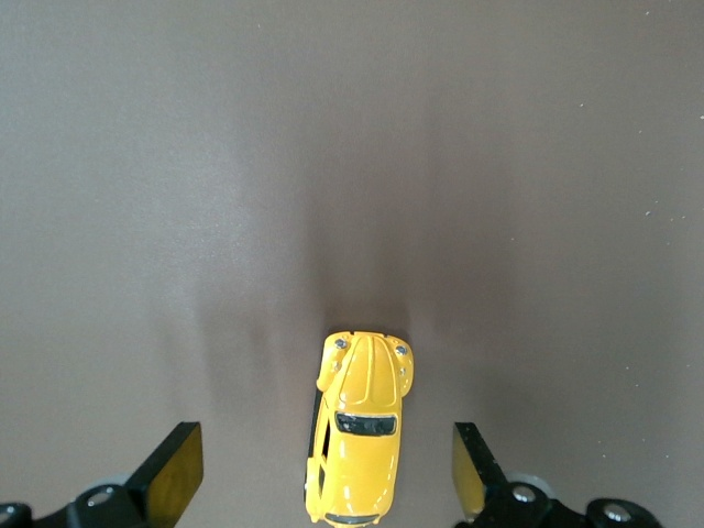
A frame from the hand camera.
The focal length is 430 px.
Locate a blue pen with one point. no blue pen in view
At which pixel can you see the yellow beetle car, and how far away, in cm? [358, 441], 19.8 cm
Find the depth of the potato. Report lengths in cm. not in the image
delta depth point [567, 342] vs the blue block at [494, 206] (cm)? blue block not found
